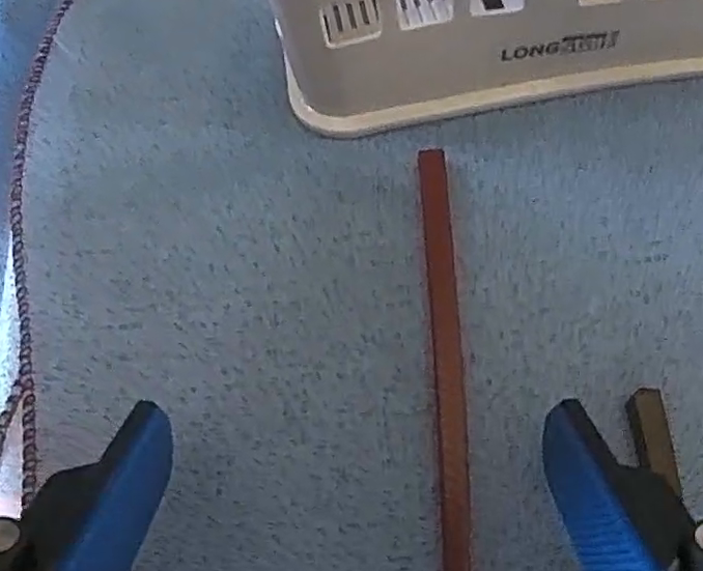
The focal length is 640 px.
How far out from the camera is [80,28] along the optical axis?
174mm

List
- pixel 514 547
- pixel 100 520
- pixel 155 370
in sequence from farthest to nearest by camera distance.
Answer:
pixel 155 370 > pixel 514 547 > pixel 100 520

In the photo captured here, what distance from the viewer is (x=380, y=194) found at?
15.5 cm

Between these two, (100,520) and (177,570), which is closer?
(100,520)

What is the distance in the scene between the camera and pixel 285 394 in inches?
5.33

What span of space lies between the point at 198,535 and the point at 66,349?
0.053 meters

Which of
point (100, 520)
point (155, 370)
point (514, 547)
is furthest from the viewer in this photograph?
point (155, 370)

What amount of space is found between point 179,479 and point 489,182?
10.0 centimetres

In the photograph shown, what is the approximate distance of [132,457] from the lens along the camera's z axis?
9.8cm

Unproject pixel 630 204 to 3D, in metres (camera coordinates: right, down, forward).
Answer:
(0.069, -0.019, 0.145)

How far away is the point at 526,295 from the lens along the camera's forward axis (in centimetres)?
14.0

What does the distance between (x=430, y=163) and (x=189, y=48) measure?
0.083 m

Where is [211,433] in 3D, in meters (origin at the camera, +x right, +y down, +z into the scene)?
(-0.030, 0.032, 0.132)

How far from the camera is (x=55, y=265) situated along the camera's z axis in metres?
0.146

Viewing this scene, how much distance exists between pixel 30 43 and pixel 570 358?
0.179 m

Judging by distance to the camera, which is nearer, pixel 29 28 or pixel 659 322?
pixel 659 322

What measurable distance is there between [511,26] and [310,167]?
6.1 cm

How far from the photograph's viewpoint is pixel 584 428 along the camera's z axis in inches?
4.11

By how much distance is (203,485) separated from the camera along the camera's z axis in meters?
0.128

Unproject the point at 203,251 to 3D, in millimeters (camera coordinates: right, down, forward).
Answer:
(-35, -8, 150)

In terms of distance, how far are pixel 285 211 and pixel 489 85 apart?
63mm

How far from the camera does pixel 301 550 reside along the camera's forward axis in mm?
121
